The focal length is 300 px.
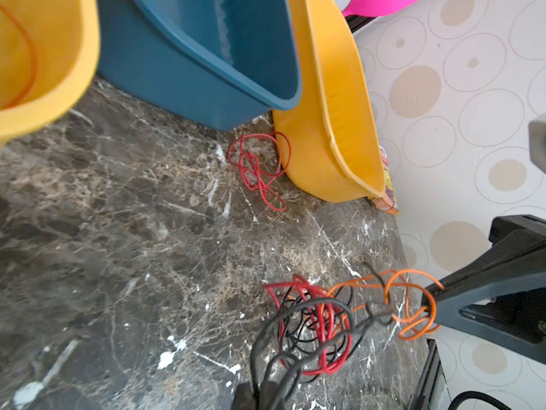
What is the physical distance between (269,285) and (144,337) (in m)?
0.12

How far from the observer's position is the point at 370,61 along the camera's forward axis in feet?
2.54

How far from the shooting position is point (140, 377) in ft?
0.47

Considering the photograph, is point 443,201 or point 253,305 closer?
point 253,305

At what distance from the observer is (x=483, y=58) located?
65.2 cm

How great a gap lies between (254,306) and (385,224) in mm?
423

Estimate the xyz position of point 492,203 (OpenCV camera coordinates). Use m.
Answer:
(0.441, 0.001, 0.640)

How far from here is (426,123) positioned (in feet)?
2.31

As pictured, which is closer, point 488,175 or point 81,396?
point 81,396

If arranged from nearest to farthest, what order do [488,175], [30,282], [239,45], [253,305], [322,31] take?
[30,282], [253,305], [239,45], [322,31], [488,175]

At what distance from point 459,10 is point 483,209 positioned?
1.267ft

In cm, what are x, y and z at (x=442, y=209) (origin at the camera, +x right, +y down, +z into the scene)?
(36.9, 1.2, 68.4)

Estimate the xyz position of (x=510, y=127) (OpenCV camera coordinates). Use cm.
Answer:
(45.9, -13.7, 62.6)

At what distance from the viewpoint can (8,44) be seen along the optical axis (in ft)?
0.42

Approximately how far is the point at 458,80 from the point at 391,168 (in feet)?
0.67

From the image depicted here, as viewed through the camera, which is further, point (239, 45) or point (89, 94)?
point (239, 45)

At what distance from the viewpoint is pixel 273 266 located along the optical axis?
0.26 m

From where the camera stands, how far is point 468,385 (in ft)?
2.16

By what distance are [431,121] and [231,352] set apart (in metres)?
0.68

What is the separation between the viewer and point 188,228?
0.20 meters

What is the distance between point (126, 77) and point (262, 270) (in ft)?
0.53

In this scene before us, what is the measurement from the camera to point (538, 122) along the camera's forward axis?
0.18 metres

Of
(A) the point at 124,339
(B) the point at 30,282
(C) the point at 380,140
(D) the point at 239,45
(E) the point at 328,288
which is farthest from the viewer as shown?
(C) the point at 380,140
